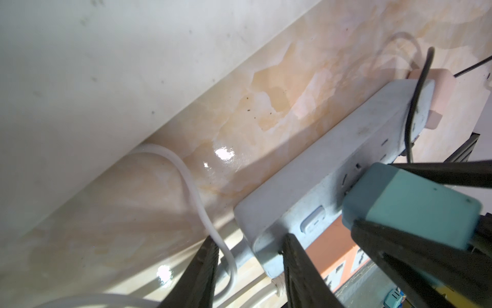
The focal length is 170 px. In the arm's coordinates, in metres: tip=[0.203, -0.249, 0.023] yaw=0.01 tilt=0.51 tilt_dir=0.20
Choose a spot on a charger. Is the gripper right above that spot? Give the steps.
Charger: at (414, 208)
Where the gripper would land: (247, 246)
Offset right in the picture: about 0.070 m
Offset up in the picture: about 0.026 m
Picture right, in the arm's axes = (cos(yaw), sin(yaw)) = (cos(0.01), sin(0.01)) = (1.000, 0.010)
Picture up, in the arm's axes = (-sin(yaw), cos(yaw)) = (-0.010, 1.000)
Move = offset right * picture right + offset up * picture up = 0.070 * (1.000, 0.010) + 0.026 * (-0.010, 1.000) = (0.070, 0.027) m
New position = tip + move = (0.203, -0.249) + (0.070, 0.027) = (0.273, -0.222) m
Distance to move = sqrt(0.070^2 + 0.027^2) = 0.075 m
Lined up (within 0.02 m)? 0.075 >= 0.02, so no
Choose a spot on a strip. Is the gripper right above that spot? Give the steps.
Strip: at (332, 165)
Where the gripper would land: (247, 246)
Offset right in the picture: about 0.048 m
Offset up in the picture: about 0.039 m
Picture right, in the arm's axes = (cos(yaw), sin(yaw)) = (cos(0.01), sin(0.01)) = (1.000, 0.010)
Picture up, in the arm's axes = (-sin(yaw), cos(yaw)) = (-0.010, 1.000)
Move = offset right * picture right + offset up * picture up = 0.048 * (1.000, 0.010) + 0.039 * (-0.010, 1.000) = (0.048, 0.039) m
New position = tip + move = (0.203, -0.249) + (0.048, 0.039) = (0.251, -0.210) m
Distance to move = sqrt(0.048^2 + 0.039^2) = 0.062 m
Lined up (within 0.02 m)? 0.062 >= 0.02, so no
